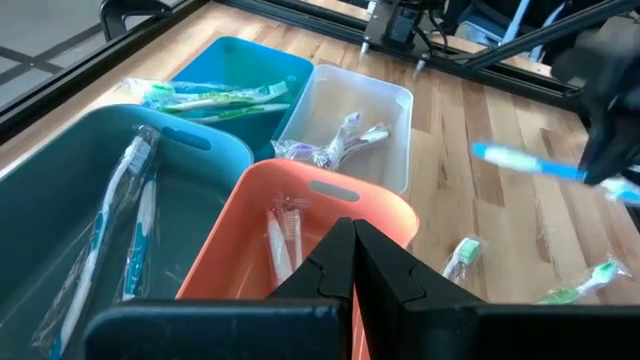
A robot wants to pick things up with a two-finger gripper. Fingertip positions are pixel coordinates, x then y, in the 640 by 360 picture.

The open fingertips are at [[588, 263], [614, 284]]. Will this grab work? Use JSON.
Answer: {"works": true}

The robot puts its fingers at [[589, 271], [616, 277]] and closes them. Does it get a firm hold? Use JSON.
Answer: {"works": false, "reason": "too_narrow"}

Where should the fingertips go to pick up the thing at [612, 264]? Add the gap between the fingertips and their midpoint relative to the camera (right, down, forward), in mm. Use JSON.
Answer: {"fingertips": [[586, 259], [618, 290]], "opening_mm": 38, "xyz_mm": [307, 100, 351]}

